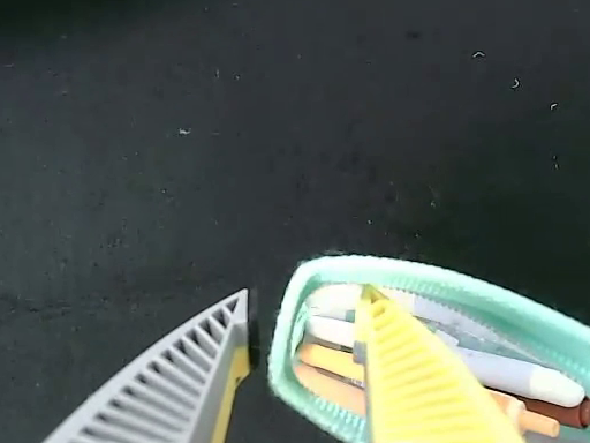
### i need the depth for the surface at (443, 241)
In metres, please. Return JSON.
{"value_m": 0.343}

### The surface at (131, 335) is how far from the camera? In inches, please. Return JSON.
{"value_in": 12.6}

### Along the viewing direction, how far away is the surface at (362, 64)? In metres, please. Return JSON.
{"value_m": 0.399}

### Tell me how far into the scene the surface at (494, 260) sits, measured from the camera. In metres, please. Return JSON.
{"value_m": 0.338}

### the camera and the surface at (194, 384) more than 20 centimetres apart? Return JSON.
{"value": false}

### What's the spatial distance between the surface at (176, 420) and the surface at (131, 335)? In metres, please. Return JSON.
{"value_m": 0.244}

